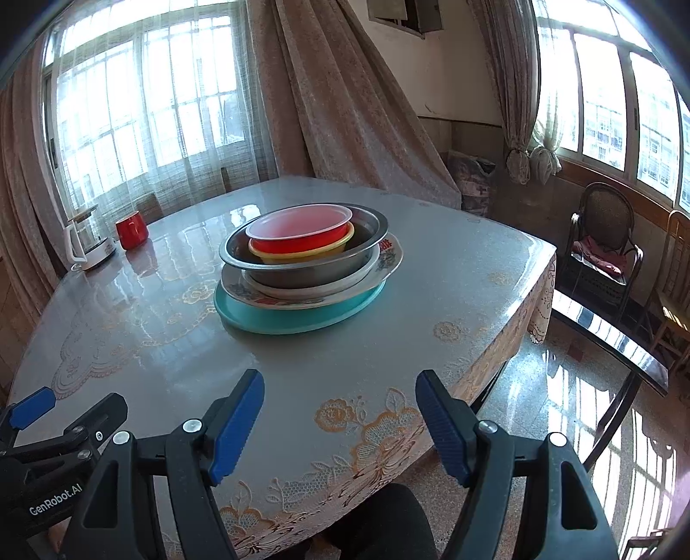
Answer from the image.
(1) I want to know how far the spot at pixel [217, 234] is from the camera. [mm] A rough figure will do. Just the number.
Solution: 500
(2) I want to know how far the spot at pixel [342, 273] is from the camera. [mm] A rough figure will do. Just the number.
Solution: 230
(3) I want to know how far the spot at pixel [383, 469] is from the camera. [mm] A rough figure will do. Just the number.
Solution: 165
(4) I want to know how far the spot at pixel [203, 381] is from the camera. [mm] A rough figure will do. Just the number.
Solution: 206
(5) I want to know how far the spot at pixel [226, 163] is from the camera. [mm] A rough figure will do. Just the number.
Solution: 1051
